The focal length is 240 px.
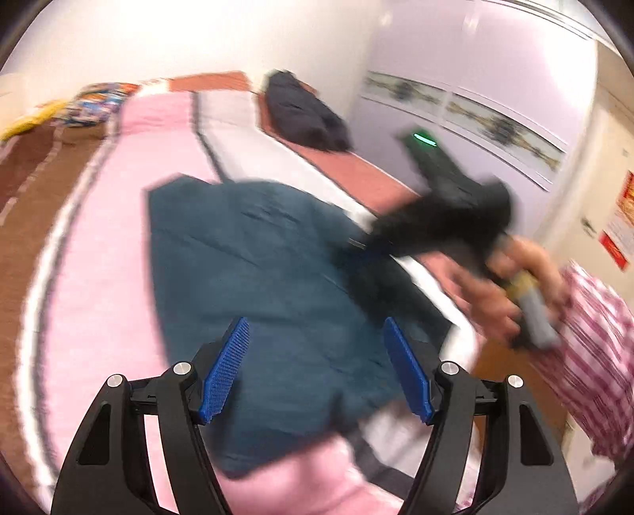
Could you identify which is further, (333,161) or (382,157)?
(382,157)

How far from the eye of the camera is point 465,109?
3.720ft

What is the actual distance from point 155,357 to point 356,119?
2.179 meters

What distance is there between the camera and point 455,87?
112.6 centimetres

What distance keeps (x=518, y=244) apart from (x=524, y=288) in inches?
1.41

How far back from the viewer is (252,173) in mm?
612

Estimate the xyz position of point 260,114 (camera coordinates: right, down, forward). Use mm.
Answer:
(-292, -779, 1111)

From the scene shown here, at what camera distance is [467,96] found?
109.0 cm

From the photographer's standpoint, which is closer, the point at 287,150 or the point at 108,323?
the point at 108,323

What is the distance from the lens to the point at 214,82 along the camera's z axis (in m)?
1.036

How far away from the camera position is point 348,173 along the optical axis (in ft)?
2.681

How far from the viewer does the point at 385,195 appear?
2.441 feet

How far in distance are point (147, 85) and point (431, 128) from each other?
5.897 feet

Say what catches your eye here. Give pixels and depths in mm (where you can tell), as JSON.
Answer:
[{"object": "jacket", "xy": [246, 253]}, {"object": "dark garment", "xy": [305, 115], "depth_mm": 970}]

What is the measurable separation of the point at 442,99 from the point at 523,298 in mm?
1721

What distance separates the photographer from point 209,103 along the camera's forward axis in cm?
94.8

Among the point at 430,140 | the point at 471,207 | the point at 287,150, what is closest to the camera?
the point at 471,207

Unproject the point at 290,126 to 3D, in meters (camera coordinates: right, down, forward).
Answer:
(-0.111, -0.593, 0.966)
